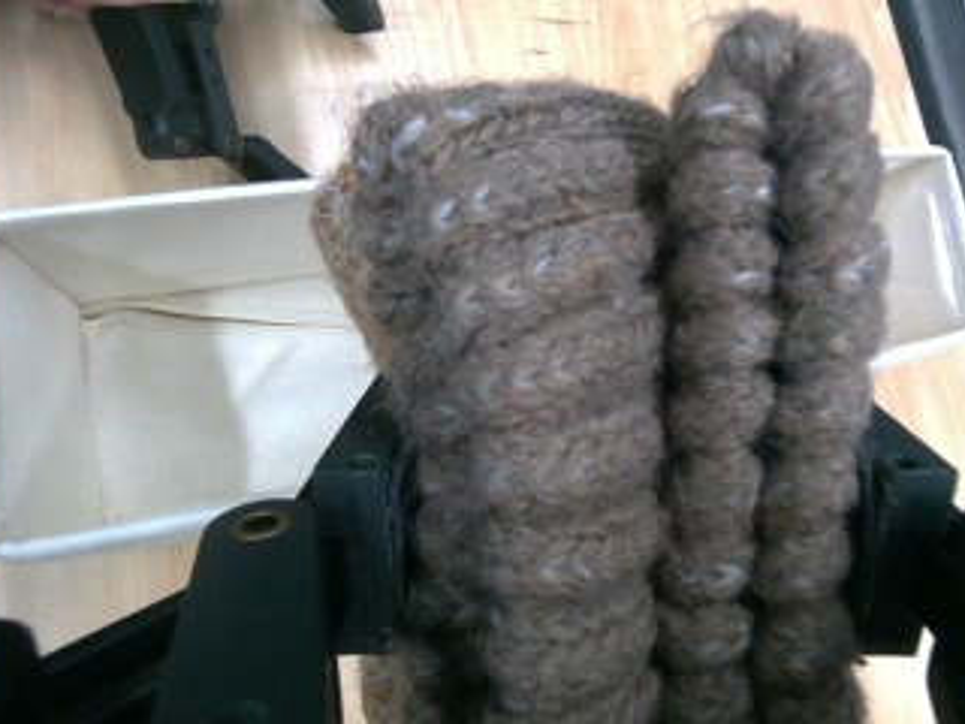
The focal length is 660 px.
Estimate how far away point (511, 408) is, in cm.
6.4
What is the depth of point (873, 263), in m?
0.068
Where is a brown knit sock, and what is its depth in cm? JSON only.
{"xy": [776, 254], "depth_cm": 6.9}
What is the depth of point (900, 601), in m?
0.074
